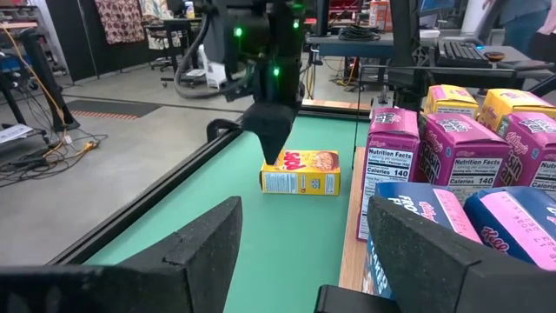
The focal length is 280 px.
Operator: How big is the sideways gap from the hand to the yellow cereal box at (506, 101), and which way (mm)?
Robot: right: 230 millimetres
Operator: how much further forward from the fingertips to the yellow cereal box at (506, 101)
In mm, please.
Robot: about 203 millimetres
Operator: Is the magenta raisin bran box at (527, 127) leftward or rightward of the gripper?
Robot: right
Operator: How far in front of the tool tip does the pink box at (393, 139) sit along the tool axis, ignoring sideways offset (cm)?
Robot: about 12.8 centimetres
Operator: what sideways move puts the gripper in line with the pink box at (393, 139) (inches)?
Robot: right: 3.3 inches
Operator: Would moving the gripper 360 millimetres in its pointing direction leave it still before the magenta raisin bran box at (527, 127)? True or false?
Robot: false
